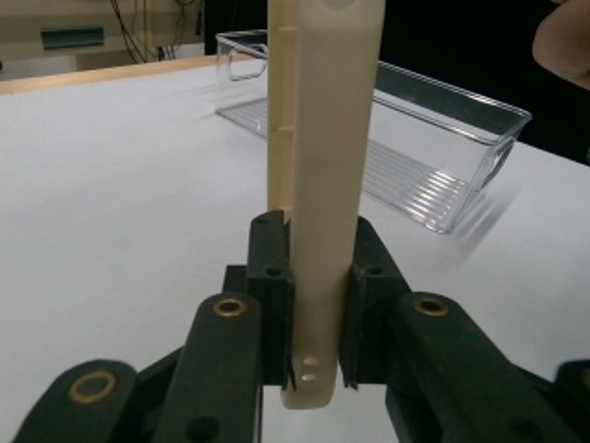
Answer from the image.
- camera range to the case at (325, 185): 7.4 centimetres.
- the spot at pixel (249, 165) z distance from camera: 32.7 centimetres.
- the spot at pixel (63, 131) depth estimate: 31.8 centimetres.
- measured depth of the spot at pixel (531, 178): 40.0 centimetres.
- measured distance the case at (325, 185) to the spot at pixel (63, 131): 32.1 centimetres.
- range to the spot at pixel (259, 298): 7.9 centimetres.
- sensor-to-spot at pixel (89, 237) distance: 22.4 centimetres.
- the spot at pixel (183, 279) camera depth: 21.1 centimetres.
